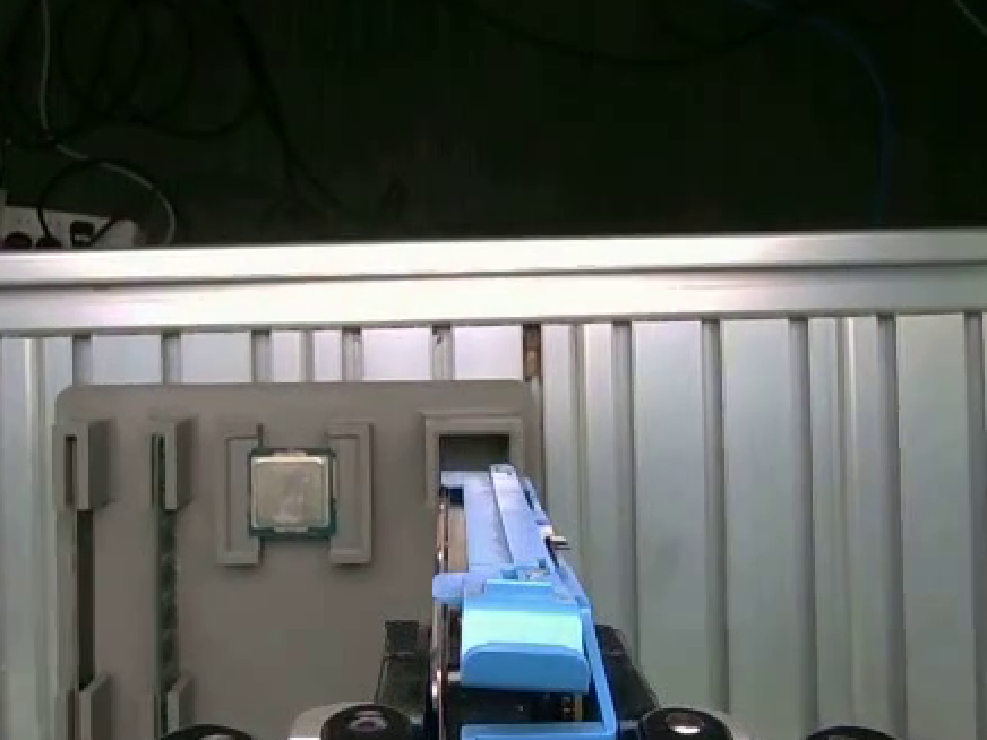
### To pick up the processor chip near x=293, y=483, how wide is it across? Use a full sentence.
The width across the processor chip near x=293, y=483 works out to 1.3 inches.

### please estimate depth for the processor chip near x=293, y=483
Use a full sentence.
From where the picture was taken, the processor chip near x=293, y=483 is about 14.7 inches away.

